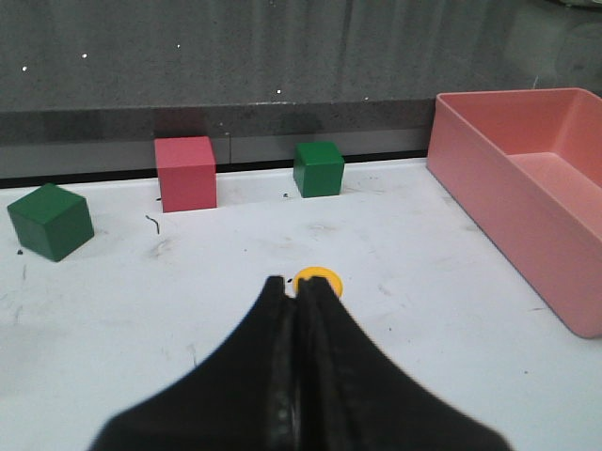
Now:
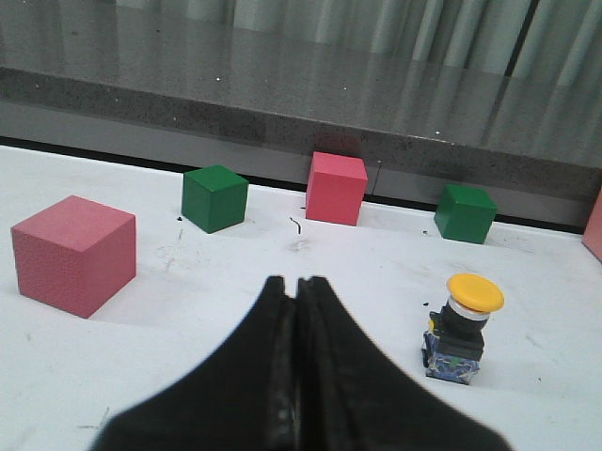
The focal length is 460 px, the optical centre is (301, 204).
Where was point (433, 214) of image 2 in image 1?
[291, 171]
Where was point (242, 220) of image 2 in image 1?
[92, 234]
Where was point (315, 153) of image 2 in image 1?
[156, 141]
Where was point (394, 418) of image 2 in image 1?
on the gripper
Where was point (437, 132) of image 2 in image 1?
[279, 91]
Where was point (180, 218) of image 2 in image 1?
[20, 251]
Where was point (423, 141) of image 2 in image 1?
[265, 106]
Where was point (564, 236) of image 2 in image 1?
[411, 163]
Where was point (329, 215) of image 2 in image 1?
[187, 204]
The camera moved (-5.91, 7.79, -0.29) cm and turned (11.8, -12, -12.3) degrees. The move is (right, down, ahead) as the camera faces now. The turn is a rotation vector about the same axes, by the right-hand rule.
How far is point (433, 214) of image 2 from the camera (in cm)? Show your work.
Same point in image 1: (291, 171)
Lens distortion: small
Without the rotation = (291, 171) rotated by (-11.8, 12, 12.3) degrees = (385, 275)
Disparity in y = 275 - 214 = 61 px
Pixels from centre = 275 - 204 = 71 px
Depth = (focal length * move down - pixels from centre * move ahead) / disparity = (460 * 7.79 - 71 * (-0.29)) / 61 = (3583.4 - (-20.59)) / 61 = 3603.99 / 61 = 59.1 cm
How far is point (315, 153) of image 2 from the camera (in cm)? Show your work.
Same point in image 1: (156, 141)
Lens distortion: small
Without the rotation = (156, 141) rotated by (-11.8, 12, 12.3) degrees = (263, 219)
Disparity in y = 219 - 153 = 66 px
Pixels from centre = 219 - 204 = 15 px
Depth = (focal length * move down - pixels from centre * move ahead) / disparity = (460 * 7.79 - 15 * (-0.29)) / 66 = (3583.4 - (-4.35)) / 66 = 3587.75 / 66 = 54.4 cm
